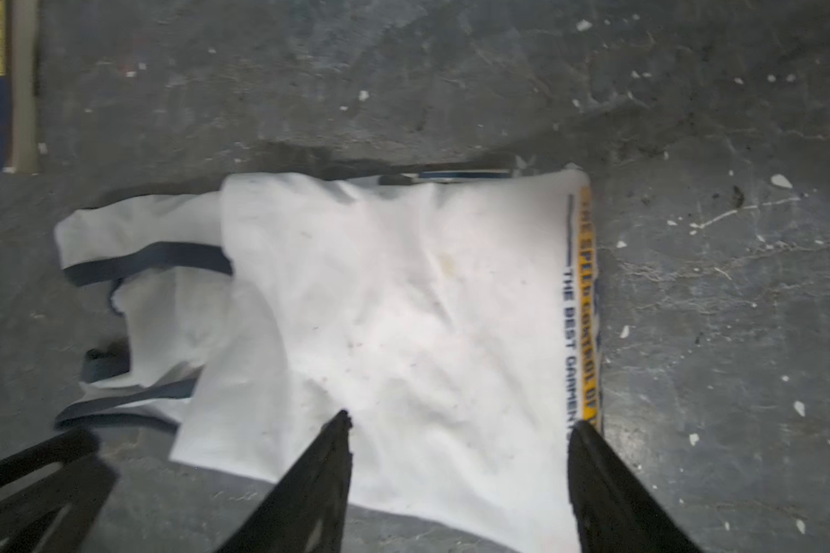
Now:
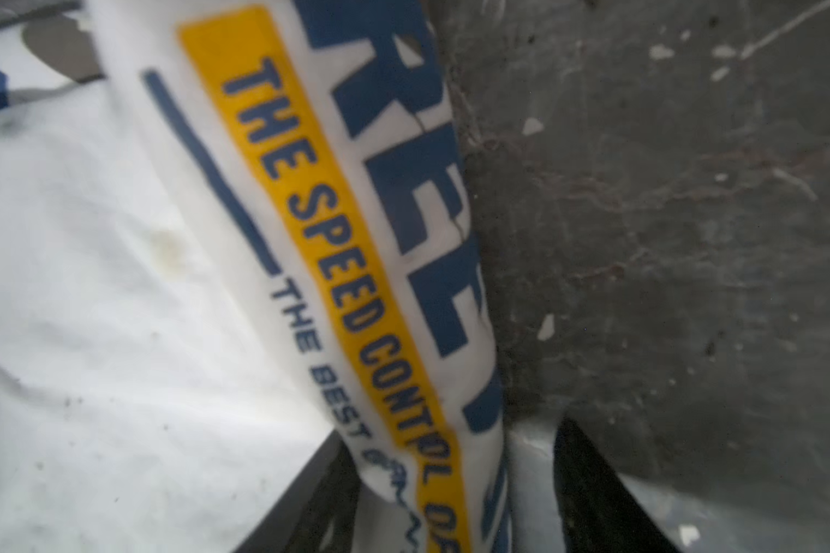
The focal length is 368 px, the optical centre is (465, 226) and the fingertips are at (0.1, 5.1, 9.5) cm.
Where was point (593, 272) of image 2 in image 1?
[646, 306]
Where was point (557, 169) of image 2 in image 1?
[631, 262]
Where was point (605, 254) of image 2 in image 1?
[651, 298]
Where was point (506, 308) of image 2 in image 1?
[606, 322]
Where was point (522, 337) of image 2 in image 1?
[613, 336]
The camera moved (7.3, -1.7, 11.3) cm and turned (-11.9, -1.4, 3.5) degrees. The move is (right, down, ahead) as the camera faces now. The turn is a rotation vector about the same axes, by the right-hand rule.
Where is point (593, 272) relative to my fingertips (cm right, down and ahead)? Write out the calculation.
Match in image 1: (646, 306)
Lens distortion: small
Corrected for the turn = (646, 306) rotated by (11.9, 1.4, -3.5) degrees = (656, 218)
Parallax in x = 656 − 593 = 63 px
Pixels from centre = 656 − 465 = 191 px
Depth = (focal length × move right − pixels from centre × move ahead) / parallax = (368 × 7.3 − 191 × 11.3) / 63 = (2686.4 − 2158.3) / 63 = 528.1 / 63 = 8.4 cm
Right of the camera = (x − centre x) × depth / focal length = (593 − 465) × 8.4 / 368 = 2.9 cm
Down from the camera = (y − centre y) × depth / focal length = (272 − 226) × 8.4 / 368 = 1.1 cm
Offset = (right, down, depth) − fingertips = (2.9, 1.1, 8.4) − (0.1, 5.1, 9.5) = (2.8, -4.0, -1.1) cm
Between the fingers? no
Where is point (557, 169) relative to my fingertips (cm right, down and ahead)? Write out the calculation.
Match in image 1: (631, 262)
Lens distortion: small
Corrected for the turn = (631, 262) rotated by (11.9, 1.4, -3.5) degrees = (642, 175)
Parallax in x = 642 − 557 = 85 px
Pixels from centre = 642 − 465 = 177 px
Depth = (focal length × move right − pixels from centre × move ahead) / parallax = (368 × 7.3 − 177 × 11.3) / 85 = (2686.4 − 2000.1) / 85 = 686.3 / 85 = 8.1 cm
Right of the camera = (x − centre x) × depth / focal length = (557 − 465) × 8.1 / 368 = 2.0 cm
Down from the camera = (y − centre y) × depth / focal length = (169 − 226) × 8.1 / 368 = -1.3 cm
Offset = (right, down, depth) − fingertips = (2.0, -1.3, 8.1) − (0.1, 5.1, 9.5) = (1.9, -6.4, -1.4) cm
Between the fingers? no
